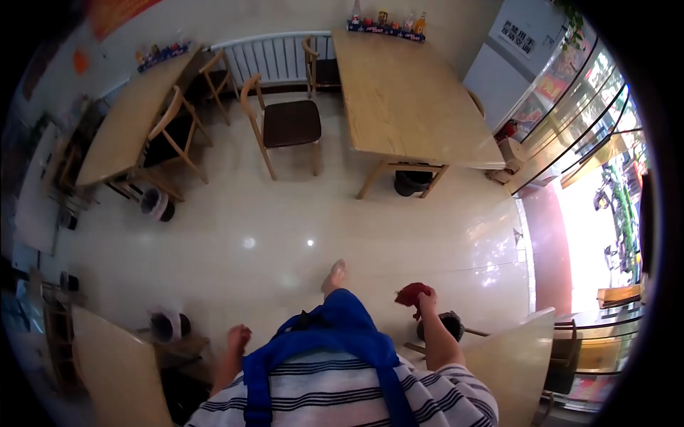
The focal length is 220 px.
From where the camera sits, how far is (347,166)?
1.474 m

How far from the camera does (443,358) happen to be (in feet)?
1.159

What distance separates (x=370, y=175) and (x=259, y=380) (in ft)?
4.420

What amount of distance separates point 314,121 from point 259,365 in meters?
1.197

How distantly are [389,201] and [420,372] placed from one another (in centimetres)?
134.1

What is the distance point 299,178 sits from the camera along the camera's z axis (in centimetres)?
143.3

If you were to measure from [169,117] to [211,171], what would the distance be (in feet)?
2.070

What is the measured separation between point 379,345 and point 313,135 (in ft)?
3.531

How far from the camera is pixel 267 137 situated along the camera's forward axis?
113.8 centimetres

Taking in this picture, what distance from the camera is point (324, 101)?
1608mm

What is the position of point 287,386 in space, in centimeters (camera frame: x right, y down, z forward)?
(-4.1, 19.2, 20.3)

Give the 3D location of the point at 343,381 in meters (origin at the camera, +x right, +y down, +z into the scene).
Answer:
(0.025, 0.185, 0.208)

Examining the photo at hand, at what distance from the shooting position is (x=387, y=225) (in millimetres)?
1533

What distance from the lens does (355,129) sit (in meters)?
0.777

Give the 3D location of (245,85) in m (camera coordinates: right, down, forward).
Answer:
(-0.387, -0.699, 0.894)

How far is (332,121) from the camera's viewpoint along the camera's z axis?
5.171ft

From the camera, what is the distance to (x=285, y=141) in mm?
1125

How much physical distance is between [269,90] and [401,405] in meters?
2.149
